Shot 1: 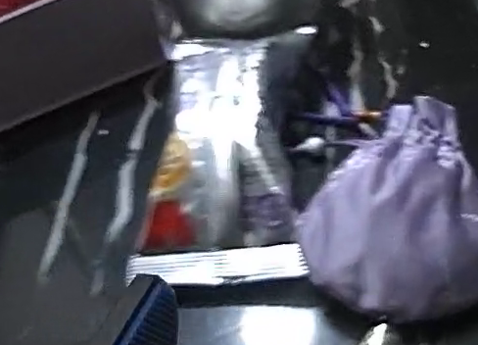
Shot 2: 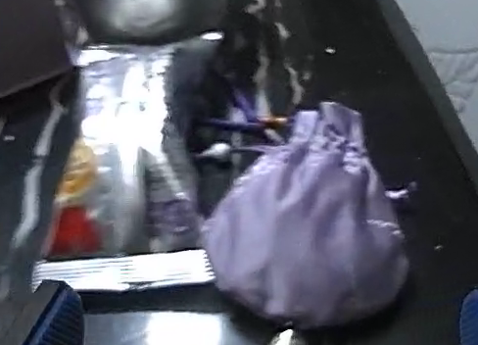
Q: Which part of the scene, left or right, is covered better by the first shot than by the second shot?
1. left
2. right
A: 1
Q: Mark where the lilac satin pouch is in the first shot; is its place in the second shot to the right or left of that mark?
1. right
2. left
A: 2
